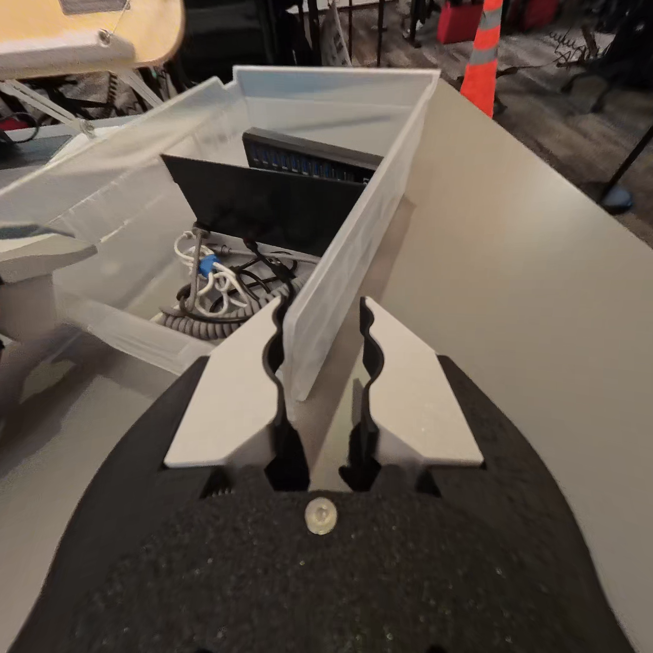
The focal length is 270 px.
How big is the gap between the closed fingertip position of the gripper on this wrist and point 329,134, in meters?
0.253

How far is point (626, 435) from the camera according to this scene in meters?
0.156

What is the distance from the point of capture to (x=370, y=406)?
75mm

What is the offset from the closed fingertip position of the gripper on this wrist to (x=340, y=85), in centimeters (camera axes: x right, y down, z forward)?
(1.5, -22.2, 11.7)

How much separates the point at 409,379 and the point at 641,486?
0.535ft

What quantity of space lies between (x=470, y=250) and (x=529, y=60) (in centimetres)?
374.1

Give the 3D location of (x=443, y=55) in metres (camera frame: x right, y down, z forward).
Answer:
(1.231, -2.842, 2.878)

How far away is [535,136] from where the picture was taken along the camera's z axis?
67.87 inches

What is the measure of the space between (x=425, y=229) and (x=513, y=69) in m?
3.341

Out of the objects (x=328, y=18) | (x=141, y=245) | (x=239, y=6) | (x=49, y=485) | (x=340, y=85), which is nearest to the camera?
(x=49, y=485)

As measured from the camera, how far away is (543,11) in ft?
10.012

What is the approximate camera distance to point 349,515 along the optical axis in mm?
50

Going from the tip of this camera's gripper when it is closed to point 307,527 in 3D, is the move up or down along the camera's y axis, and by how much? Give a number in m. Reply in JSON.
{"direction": "down", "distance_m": 0.051}

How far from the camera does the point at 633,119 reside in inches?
68.41

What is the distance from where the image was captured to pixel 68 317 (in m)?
0.181

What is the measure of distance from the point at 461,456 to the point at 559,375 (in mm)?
167

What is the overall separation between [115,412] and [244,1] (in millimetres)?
1904

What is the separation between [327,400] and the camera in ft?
0.593

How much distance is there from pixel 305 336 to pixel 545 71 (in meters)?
3.642

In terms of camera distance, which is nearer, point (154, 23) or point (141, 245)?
point (141, 245)

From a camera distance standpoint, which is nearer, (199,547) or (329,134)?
(199,547)

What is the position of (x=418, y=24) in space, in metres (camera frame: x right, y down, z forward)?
(1.206, -3.958, 3.592)

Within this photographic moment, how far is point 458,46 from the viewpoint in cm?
303.6

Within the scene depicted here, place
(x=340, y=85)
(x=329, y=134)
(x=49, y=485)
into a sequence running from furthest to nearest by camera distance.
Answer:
1. (x=329, y=134)
2. (x=340, y=85)
3. (x=49, y=485)

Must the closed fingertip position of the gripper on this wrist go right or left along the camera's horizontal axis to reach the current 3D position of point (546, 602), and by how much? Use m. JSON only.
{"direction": "right", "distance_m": 0.033}

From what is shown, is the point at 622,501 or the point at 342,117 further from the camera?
the point at 342,117

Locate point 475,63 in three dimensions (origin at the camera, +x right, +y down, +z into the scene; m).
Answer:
(0.705, -1.249, 1.299)
